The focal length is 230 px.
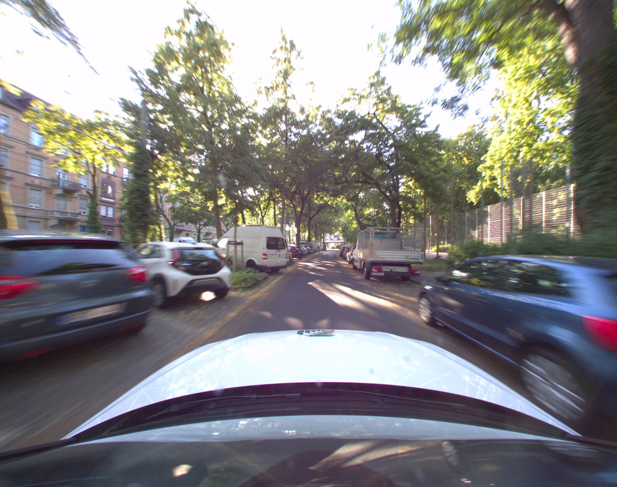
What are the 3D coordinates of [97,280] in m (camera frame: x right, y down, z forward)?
(-2.85, 0.49, 3.06)

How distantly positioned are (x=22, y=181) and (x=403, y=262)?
40.1 m

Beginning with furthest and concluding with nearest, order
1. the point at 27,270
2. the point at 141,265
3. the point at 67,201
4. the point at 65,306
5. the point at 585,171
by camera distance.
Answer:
the point at 67,201 → the point at 585,171 → the point at 141,265 → the point at 65,306 → the point at 27,270

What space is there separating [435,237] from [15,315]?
20.5m

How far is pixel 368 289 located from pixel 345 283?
135cm

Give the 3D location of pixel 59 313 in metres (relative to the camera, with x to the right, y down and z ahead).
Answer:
(-3.03, 0.84, 2.75)

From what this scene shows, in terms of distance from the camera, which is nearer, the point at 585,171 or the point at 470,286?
the point at 470,286

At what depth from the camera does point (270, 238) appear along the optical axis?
457 inches

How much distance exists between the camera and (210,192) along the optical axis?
29.0 feet

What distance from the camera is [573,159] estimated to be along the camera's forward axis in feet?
22.2

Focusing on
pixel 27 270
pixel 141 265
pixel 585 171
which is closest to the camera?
pixel 27 270

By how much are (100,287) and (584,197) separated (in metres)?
10.9

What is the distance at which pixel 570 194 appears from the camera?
694cm

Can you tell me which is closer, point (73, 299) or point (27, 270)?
point (27, 270)

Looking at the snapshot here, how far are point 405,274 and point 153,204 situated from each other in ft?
38.6

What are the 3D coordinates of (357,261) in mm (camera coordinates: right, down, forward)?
(2452, 1068, 12718)

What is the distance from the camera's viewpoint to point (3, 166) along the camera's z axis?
6.04 metres

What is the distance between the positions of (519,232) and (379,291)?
4439mm

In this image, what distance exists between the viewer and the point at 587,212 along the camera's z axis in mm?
6349

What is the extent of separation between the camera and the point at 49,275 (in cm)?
269

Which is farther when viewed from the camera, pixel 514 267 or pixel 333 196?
pixel 333 196

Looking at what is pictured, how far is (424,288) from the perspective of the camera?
4.53m

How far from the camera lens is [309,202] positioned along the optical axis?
3880 centimetres
